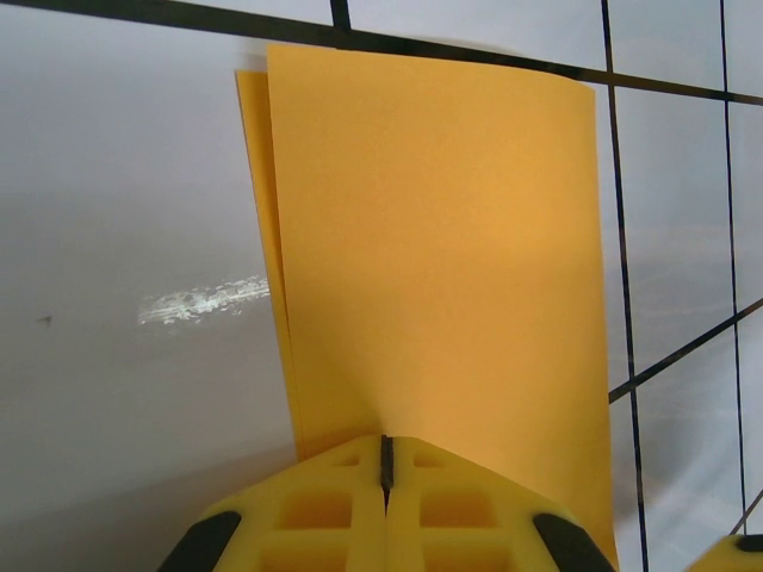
Along the approach axis only, how far from the fingertips to the orange-yellow paper sheet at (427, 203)?
A) 0.062 m
B) 0.277 m
C) 0.030 m
D) 0.131 m
-> C
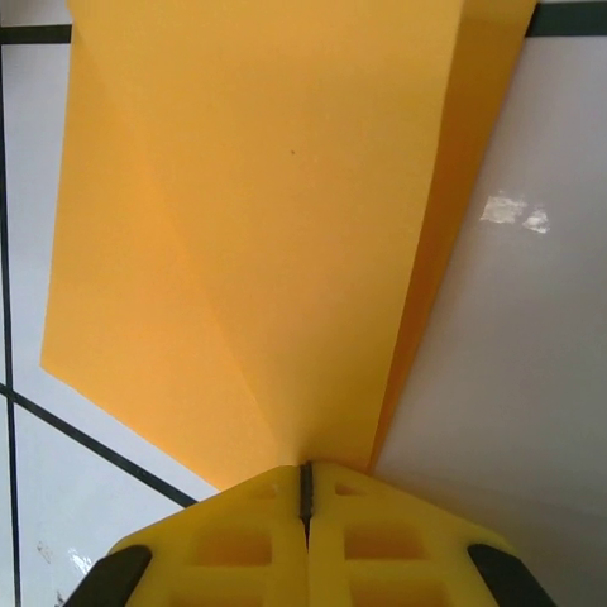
Along the approach axis only, how far from the fingertips to the orange-yellow paper sheet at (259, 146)?
A) 0.023 m
B) 0.043 m
-> A
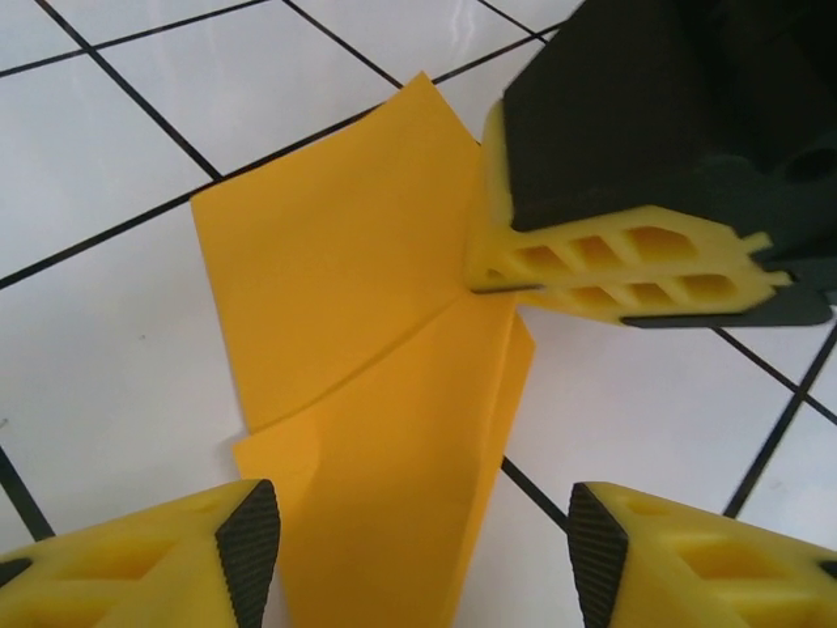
Along the approach axis only, how far from the fingertips to the orange-yellow paper sheet at (379, 373)?
A) 0.063 m
B) 0.037 m
-> A
